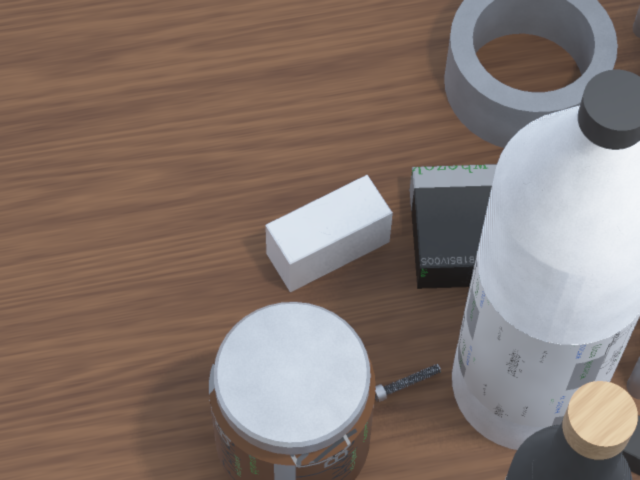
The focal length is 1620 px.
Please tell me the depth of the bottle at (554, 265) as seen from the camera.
0.726 m
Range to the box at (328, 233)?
0.950 m
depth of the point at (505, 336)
0.814 m
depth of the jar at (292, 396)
0.838 m
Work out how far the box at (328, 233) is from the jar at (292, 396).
0.142 m
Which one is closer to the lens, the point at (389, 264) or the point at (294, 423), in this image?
the point at (294, 423)
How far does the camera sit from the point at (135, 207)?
1.002 m
